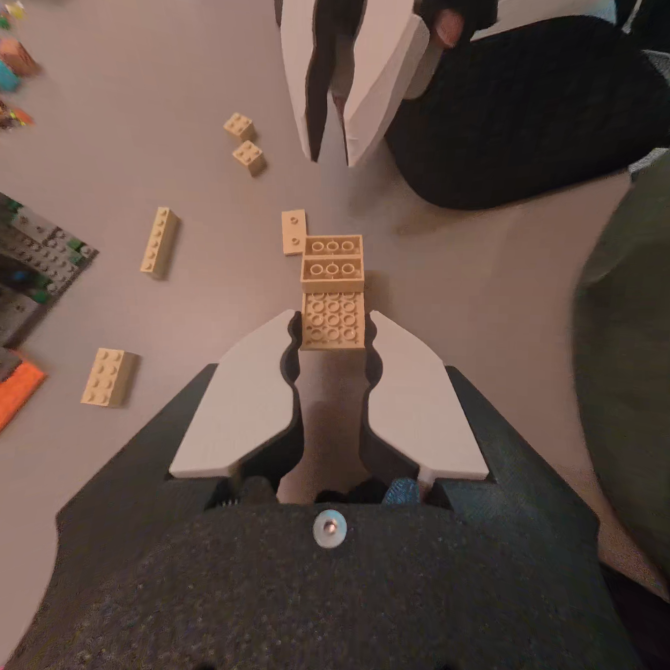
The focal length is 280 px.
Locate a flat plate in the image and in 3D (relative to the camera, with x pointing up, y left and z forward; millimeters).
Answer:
[293, 232], at (69, 28, 189)

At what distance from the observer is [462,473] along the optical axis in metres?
0.062

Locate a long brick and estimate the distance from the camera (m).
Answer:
[159,243], 0.184 m

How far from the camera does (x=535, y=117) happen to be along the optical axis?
0.182 metres

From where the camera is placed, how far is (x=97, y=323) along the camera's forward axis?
182mm

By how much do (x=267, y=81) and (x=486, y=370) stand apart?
27.7 cm

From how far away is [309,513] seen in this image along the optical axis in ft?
0.167

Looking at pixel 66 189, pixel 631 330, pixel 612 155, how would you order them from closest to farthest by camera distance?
1. pixel 631 330
2. pixel 612 155
3. pixel 66 189

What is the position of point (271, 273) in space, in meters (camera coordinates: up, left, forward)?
(0.041, 0.042, 0.186)

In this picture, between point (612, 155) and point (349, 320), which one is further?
point (612, 155)

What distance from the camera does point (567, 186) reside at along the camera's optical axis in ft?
0.623

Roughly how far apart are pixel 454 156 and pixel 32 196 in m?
0.305

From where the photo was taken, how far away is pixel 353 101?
125 millimetres

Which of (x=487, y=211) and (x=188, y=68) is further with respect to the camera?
(x=188, y=68)

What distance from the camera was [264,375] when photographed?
0.088 metres

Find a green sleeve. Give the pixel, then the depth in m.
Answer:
(623,326), 0.135 m

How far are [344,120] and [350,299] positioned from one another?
83mm

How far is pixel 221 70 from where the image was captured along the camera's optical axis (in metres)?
0.235

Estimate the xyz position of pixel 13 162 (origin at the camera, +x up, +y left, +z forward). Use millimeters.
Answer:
(135, 252, 221)

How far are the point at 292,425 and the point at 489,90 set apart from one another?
0.819 ft

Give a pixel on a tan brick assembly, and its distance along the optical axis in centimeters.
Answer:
[333,290], 14.5 centimeters
